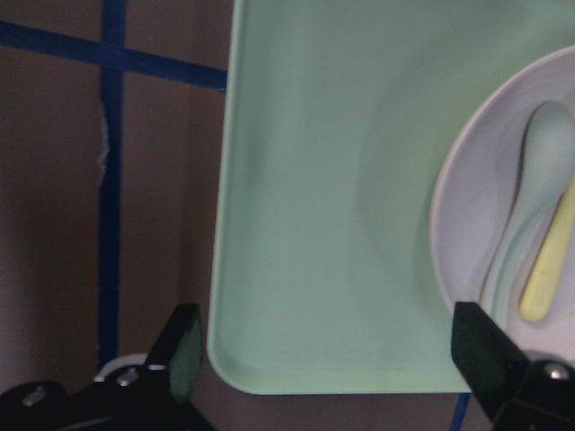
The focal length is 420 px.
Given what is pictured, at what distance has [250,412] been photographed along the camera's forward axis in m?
0.26

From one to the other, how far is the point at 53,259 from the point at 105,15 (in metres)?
0.12

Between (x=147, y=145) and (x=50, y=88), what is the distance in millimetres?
47

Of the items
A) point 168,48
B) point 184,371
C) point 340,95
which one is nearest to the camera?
point 184,371

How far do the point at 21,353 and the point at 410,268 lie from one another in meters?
0.22

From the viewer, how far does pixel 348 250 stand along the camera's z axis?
0.804ft

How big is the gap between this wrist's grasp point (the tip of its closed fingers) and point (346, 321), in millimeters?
105

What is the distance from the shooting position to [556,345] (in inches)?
11.43

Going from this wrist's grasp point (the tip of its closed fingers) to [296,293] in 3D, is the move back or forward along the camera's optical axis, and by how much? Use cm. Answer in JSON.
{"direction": "forward", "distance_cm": 8.6}

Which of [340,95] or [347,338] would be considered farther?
[347,338]

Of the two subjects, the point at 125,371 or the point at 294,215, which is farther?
the point at 294,215

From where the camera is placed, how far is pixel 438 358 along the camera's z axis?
28.5 centimetres

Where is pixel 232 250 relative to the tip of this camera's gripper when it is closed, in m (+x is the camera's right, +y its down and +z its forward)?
(-0.045, -0.019, 0.069)

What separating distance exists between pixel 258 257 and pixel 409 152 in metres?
0.10

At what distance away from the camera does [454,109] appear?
23.5 centimetres

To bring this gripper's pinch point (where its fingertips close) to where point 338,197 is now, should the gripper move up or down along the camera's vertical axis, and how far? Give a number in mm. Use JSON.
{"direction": "up", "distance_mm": 48}

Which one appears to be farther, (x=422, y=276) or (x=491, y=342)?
(x=422, y=276)

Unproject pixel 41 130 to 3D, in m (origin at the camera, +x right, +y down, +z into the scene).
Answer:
(-0.116, -0.038, 0.191)

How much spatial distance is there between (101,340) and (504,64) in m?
0.27

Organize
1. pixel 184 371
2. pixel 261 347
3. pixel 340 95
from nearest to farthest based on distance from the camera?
1. pixel 184 371
2. pixel 340 95
3. pixel 261 347

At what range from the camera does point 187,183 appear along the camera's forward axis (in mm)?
214

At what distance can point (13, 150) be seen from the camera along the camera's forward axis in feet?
0.62

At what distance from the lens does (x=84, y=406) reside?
97mm

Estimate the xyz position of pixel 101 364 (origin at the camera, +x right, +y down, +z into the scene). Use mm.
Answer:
(-105, 82, 228)

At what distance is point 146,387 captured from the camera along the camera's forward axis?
0.10m

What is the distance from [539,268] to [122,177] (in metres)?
0.26

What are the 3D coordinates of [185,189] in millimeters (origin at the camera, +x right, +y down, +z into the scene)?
(-56, -13, 214)
